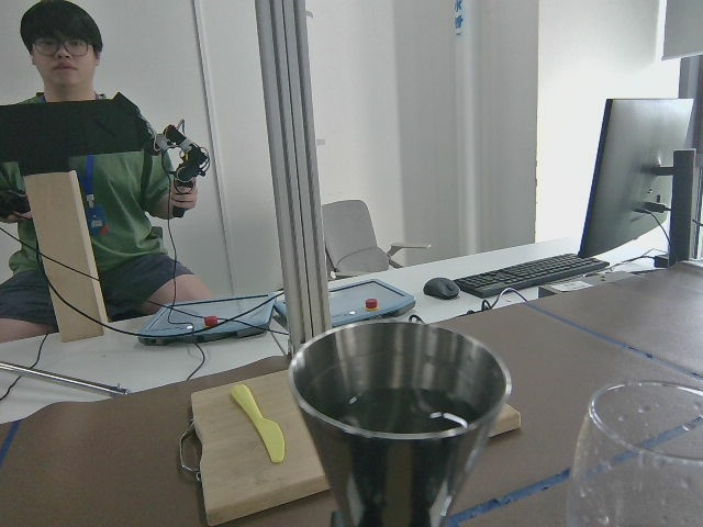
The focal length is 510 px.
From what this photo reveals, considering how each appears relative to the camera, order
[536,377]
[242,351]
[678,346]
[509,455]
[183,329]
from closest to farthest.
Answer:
[509,455] < [536,377] < [678,346] < [242,351] < [183,329]

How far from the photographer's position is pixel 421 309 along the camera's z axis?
1.23 meters

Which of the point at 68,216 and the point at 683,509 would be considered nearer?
the point at 683,509

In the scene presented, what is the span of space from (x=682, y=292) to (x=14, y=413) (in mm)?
1199

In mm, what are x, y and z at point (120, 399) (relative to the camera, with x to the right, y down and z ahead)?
(-314, 180, 692)

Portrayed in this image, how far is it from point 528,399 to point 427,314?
584 millimetres

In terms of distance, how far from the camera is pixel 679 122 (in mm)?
1198

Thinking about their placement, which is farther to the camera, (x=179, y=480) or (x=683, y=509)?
(x=179, y=480)

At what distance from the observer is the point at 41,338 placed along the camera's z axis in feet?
4.11

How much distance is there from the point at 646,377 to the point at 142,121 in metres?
1.13

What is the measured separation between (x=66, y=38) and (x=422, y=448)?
1667mm

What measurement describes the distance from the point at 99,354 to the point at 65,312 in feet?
0.54

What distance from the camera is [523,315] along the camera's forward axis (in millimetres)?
862

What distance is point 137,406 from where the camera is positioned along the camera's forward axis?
668 mm

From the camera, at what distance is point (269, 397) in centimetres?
62.4

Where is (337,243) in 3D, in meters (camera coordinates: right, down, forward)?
(-0.063, -0.102, 2.239)

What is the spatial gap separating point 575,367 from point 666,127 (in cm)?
77.9

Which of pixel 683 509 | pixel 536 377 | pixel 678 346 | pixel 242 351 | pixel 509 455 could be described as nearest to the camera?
pixel 683 509

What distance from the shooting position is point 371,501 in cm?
16.4

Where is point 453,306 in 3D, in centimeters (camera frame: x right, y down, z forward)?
(24.2, 9.7, 122.2)

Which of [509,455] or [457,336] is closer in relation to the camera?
[457,336]

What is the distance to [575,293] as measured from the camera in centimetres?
94.9

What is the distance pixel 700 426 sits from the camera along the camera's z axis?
9.15 inches
